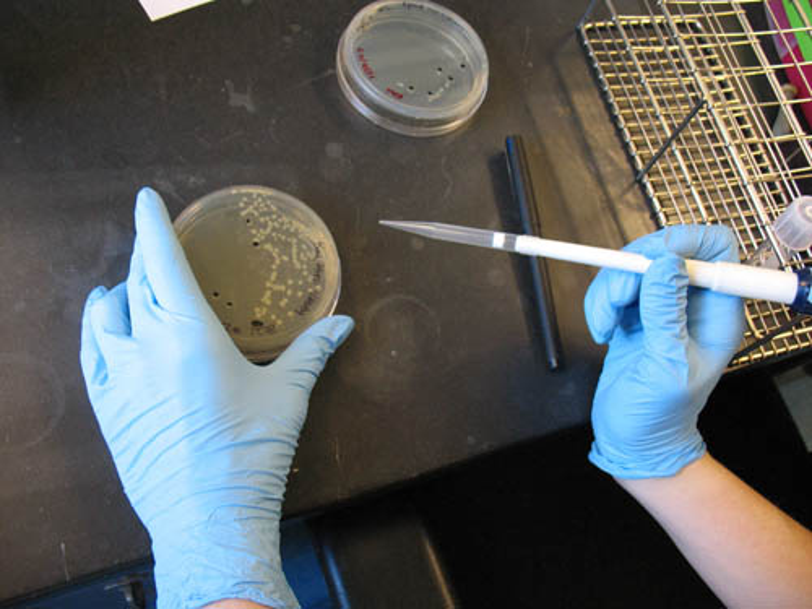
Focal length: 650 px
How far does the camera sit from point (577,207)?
I'd estimate 40.4 centimeters.
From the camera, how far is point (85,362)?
It's about 30.8 centimeters away.
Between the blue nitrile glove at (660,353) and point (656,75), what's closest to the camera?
The blue nitrile glove at (660,353).
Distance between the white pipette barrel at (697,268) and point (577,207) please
That's roughly 10.1 centimeters.
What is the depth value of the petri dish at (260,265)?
It's about 34.1 centimeters away.
